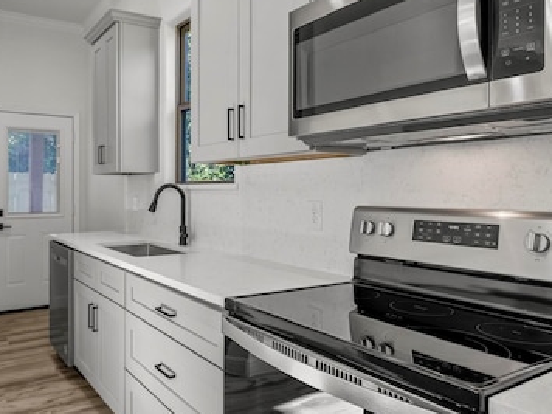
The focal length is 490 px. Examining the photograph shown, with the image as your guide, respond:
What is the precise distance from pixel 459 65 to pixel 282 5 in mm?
834

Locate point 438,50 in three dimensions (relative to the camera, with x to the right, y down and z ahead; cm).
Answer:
(37, -37, 122)

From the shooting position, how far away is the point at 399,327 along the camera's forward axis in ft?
4.18

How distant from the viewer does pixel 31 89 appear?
15.3 feet

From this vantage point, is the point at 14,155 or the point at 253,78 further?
the point at 14,155

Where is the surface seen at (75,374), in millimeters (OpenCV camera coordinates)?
(-1341, 1117, 3161)

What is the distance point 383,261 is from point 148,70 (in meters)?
2.43

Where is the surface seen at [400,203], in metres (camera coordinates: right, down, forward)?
(0.41, -0.01, 1.75)

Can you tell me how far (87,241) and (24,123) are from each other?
214cm

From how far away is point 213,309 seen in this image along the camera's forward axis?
5.26ft

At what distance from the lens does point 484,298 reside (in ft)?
4.74

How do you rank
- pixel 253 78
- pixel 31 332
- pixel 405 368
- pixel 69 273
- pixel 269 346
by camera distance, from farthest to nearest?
1. pixel 31 332
2. pixel 69 273
3. pixel 253 78
4. pixel 269 346
5. pixel 405 368

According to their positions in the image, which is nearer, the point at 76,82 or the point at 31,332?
the point at 31,332

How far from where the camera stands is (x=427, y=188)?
66.0 inches

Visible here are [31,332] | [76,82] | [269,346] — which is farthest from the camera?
[76,82]

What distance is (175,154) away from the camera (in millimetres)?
3410

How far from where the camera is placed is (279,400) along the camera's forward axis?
1301 mm

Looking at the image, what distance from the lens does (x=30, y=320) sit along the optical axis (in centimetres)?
441

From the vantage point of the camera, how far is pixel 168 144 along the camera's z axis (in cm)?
343

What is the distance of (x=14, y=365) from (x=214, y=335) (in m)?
2.45

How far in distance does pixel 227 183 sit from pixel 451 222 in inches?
57.8

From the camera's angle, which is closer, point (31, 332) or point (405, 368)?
point (405, 368)

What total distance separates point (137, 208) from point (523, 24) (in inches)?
128
